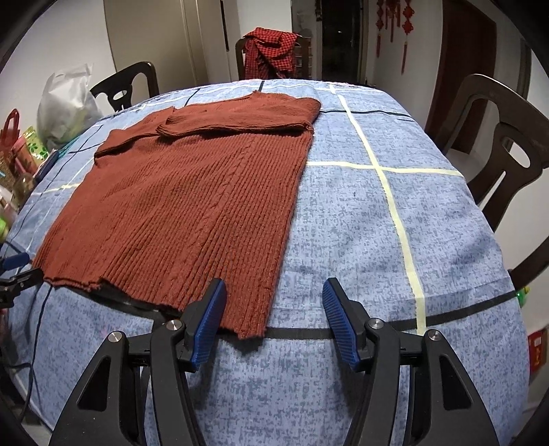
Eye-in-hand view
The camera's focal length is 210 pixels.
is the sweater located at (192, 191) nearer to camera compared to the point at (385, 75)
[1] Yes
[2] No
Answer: 1
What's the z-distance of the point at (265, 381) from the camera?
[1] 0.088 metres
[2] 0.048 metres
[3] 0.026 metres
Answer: 1
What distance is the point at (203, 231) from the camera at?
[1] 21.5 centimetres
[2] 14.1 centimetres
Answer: 2
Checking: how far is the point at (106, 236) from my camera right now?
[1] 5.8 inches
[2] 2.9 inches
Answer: 1
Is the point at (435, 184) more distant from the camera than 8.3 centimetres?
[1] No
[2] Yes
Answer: 2
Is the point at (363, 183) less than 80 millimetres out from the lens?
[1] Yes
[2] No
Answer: 2
